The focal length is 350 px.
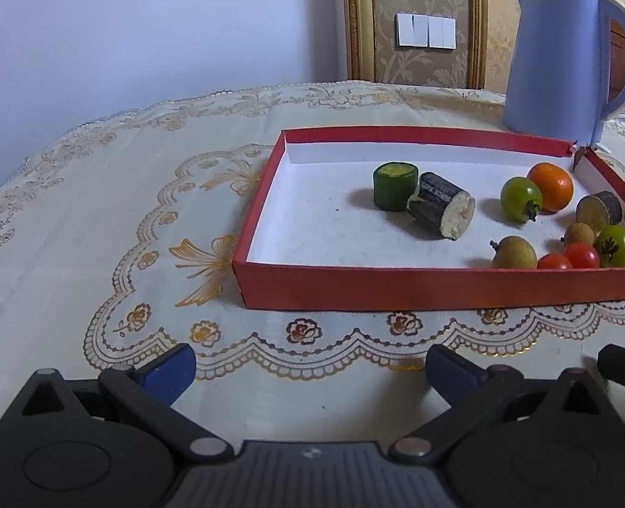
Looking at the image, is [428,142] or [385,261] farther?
[428,142]

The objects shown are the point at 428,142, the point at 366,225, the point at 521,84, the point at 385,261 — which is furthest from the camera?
the point at 521,84

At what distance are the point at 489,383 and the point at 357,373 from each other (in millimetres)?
84

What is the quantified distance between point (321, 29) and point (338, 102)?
487mm

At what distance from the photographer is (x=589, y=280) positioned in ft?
0.51

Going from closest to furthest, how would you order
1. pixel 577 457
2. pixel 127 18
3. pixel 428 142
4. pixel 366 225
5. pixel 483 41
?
pixel 577 457
pixel 366 225
pixel 428 142
pixel 127 18
pixel 483 41

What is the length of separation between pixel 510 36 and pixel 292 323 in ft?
3.65

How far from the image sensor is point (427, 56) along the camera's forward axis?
789 mm

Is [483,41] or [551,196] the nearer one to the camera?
[551,196]

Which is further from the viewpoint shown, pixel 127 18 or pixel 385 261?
pixel 127 18

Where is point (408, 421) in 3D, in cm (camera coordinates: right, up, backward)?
(4.2, -7.2, -13.5)

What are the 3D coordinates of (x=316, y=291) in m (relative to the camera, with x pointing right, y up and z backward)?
(0.002, -0.019, -0.175)

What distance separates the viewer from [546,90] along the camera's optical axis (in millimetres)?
332

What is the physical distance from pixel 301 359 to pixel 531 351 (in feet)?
0.40

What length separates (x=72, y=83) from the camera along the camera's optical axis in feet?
2.38

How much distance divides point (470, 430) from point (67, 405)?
91 millimetres

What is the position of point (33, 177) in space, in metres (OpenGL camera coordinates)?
(-0.438, 0.123, -0.409)

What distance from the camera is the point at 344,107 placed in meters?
0.47

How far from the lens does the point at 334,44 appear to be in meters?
0.83

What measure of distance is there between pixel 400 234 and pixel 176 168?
250 mm

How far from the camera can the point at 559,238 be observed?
0.719ft

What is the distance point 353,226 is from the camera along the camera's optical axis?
0.791ft

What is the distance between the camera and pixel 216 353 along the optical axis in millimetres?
168
